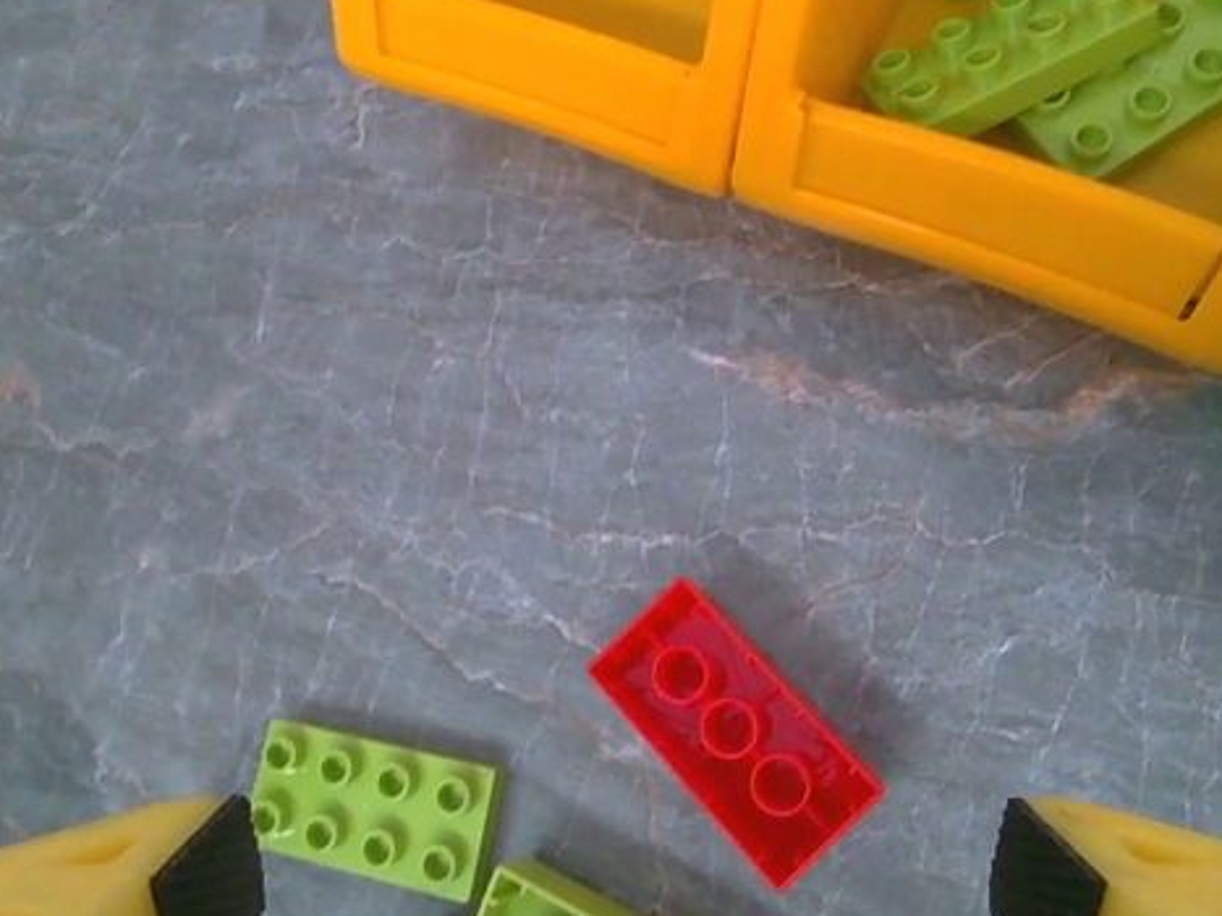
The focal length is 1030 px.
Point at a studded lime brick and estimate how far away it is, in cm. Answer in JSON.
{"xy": [378, 807], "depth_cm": 25.3}
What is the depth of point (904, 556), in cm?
24.6
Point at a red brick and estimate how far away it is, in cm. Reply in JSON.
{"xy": [733, 734], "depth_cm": 22.8}
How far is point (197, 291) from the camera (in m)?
0.314
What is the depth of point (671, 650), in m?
0.232
